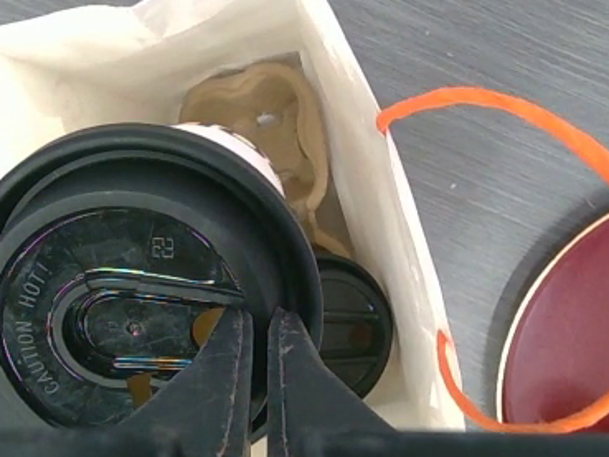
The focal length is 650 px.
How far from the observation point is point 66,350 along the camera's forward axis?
0.147 metres

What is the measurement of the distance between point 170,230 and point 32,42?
116 mm

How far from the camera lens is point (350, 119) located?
23.7 cm

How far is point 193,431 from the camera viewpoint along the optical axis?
76mm

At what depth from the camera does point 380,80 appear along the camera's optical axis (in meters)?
0.463

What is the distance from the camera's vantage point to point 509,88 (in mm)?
459

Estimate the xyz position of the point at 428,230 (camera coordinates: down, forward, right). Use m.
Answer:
(0.002, 0.473, 0.089)

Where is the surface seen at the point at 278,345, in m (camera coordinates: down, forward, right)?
(0.021, 0.113, -0.005)

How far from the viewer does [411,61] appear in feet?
1.512

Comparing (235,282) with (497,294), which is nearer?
(235,282)

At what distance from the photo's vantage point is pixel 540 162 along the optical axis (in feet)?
1.520

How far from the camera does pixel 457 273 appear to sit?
0.475m

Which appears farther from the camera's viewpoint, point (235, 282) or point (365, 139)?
point (365, 139)

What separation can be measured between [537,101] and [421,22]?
0.098 m

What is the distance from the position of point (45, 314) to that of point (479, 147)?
376mm

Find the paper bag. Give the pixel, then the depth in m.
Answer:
(73, 33), 0.216 m

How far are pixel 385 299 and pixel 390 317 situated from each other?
0.033 feet

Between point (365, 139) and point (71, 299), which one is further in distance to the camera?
point (365, 139)
